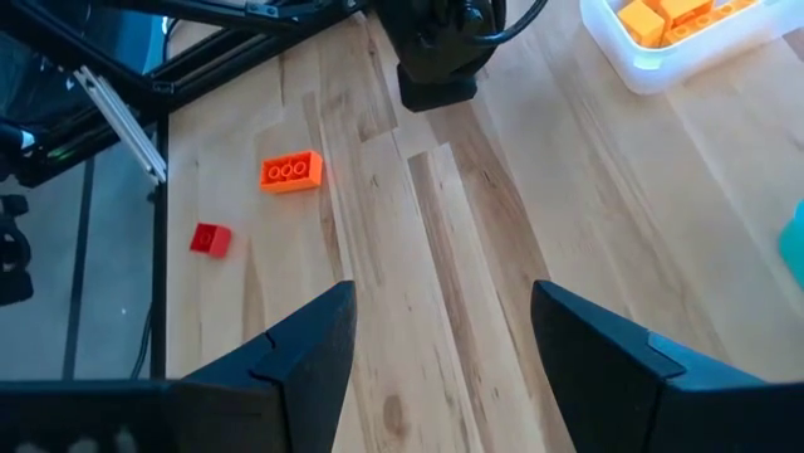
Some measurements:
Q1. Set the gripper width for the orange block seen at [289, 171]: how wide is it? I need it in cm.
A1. approx. 3.9 centimetres

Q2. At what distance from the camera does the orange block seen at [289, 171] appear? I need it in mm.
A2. approx. 431 millimetres

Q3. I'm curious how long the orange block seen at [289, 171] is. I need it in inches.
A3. approx. 2.7 inches

